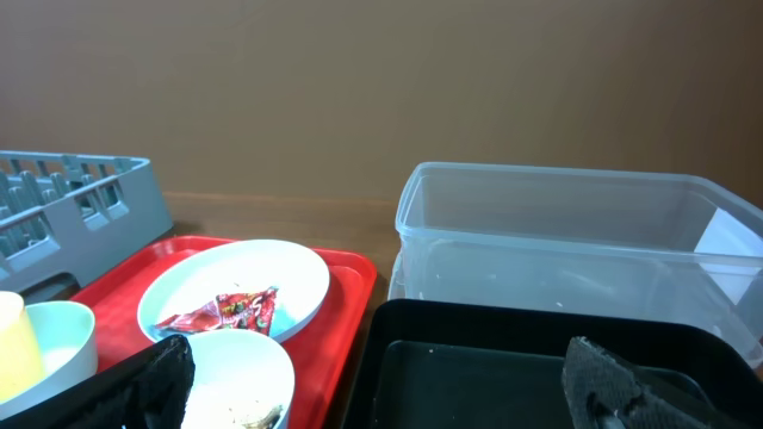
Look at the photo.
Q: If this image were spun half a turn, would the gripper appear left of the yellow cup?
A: yes
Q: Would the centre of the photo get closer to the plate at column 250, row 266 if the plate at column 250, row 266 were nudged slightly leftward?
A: no
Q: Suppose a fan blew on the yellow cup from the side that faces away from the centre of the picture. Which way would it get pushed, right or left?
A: right
